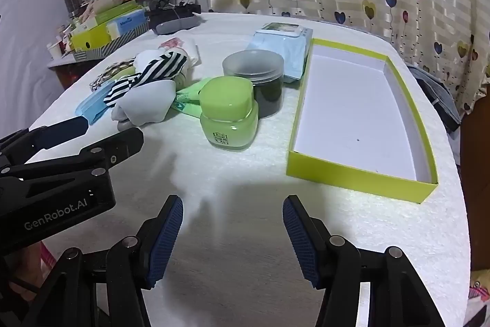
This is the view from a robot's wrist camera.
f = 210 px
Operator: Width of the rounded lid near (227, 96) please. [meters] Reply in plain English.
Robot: The width across the rounded lid near (227, 96) works out to 0.047 metres.
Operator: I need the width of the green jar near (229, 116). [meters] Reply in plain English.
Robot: The real width of the green jar near (229, 116) is roughly 0.053 metres.
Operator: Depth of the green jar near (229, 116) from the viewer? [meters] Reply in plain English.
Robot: The range from the camera to the green jar near (229, 116) is 0.180 metres.
